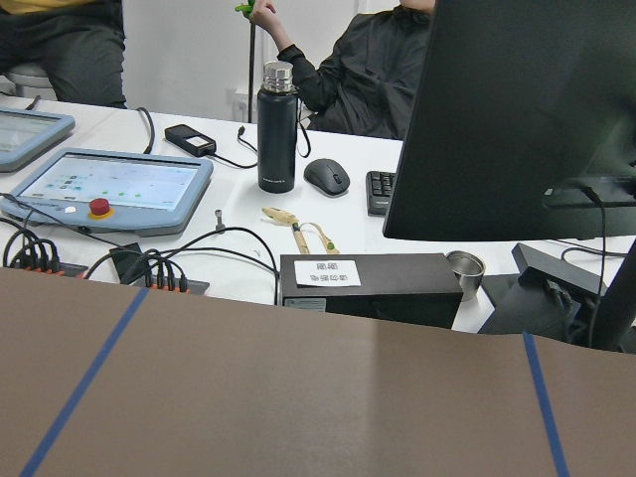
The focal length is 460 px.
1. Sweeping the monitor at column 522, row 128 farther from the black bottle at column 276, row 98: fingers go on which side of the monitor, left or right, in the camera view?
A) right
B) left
B)
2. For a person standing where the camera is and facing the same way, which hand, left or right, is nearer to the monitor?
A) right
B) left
A)
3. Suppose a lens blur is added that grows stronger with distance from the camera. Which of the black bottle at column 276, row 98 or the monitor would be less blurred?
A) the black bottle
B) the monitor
B)
